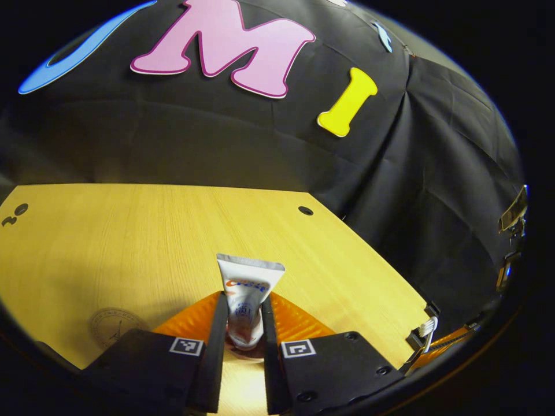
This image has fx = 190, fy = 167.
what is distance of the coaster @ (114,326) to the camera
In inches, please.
4.5 in

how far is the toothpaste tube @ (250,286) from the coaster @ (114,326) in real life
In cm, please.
20.9 cm

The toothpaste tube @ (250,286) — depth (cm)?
11.9 cm

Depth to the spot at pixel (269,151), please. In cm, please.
51.8 cm

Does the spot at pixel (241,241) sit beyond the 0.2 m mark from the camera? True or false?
true

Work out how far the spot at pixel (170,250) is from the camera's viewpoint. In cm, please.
27.5 cm

